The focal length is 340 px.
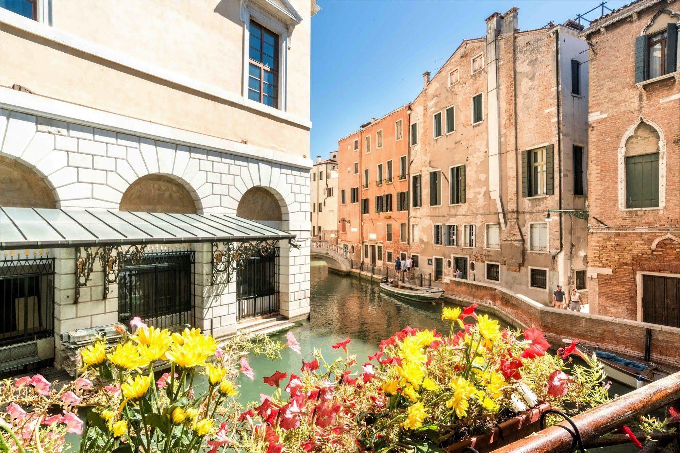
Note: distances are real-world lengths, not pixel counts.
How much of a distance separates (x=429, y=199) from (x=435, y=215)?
3.96 ft

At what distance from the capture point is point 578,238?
46.5ft

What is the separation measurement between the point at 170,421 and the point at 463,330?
1.60 meters

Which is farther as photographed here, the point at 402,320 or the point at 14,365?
the point at 402,320

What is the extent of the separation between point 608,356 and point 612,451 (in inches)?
148

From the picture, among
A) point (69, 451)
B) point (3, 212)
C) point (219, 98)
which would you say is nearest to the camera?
point (69, 451)

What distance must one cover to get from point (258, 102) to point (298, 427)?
9291mm

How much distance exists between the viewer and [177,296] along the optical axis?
8.09 meters

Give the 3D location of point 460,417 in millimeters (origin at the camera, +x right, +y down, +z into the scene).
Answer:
(507, 803, 1420)

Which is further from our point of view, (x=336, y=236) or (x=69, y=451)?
(x=336, y=236)

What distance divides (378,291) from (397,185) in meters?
8.13

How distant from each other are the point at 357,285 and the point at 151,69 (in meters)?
18.8

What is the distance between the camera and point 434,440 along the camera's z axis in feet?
4.27

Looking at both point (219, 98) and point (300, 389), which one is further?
point (219, 98)

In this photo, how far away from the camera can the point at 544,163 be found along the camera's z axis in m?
15.0

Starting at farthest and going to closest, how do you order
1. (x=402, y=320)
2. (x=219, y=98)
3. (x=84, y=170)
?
(x=402, y=320), (x=219, y=98), (x=84, y=170)

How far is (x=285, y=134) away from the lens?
33.2 ft

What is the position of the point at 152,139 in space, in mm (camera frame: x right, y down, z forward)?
(-4045, -1890, 7309)

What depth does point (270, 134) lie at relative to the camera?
972 cm

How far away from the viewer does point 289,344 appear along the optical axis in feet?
6.37

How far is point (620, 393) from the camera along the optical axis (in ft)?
26.1

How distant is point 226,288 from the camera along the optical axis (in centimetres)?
855

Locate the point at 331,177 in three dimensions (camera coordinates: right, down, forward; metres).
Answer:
(-0.99, -5.75, 39.44)
